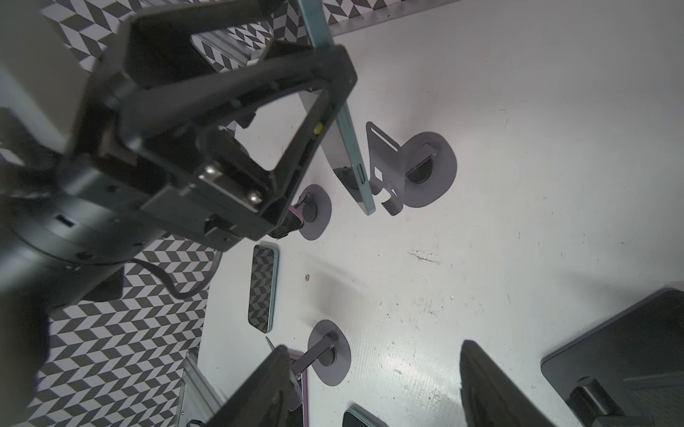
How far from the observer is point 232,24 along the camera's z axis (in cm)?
12.7

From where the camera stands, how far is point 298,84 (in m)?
0.088

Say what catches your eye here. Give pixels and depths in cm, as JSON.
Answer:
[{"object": "teal-edged phone", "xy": [352, 156], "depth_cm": 13.4}, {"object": "grey disc-based phone stand", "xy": [441, 173], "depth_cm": 28.1}]

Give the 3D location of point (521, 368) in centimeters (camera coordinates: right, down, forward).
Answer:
(15.5, 13.0, 22.5)

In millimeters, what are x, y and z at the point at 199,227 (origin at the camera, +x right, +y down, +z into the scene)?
(-68, 2, 103)

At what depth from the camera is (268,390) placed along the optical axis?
7.4 centimetres

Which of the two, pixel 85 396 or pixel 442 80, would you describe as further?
pixel 85 396

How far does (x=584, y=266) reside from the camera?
20.7cm

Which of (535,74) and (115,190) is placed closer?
(115,190)

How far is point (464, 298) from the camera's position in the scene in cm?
25.7

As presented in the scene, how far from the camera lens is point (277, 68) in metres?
0.081

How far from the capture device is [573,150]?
0.217m

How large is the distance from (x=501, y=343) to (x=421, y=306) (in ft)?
0.271

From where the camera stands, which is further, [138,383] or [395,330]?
[138,383]

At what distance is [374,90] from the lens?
0.345 metres

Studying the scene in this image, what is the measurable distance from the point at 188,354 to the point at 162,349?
61mm

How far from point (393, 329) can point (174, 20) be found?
1.029 feet

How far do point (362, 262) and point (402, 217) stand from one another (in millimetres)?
80
